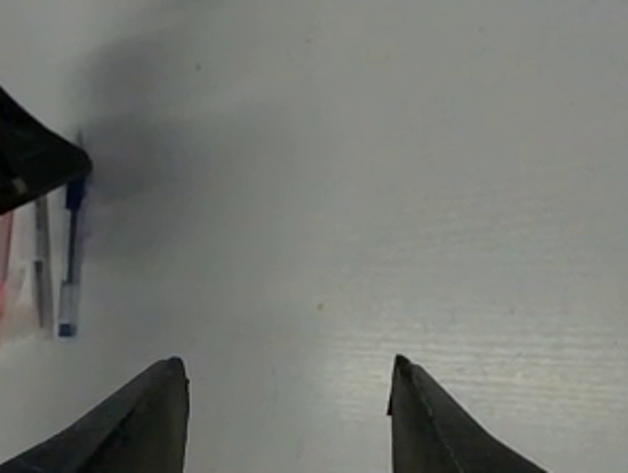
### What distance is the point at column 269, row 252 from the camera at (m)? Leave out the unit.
0.460

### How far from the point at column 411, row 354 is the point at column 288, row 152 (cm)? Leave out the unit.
13.8

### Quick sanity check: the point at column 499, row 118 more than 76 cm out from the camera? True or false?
false

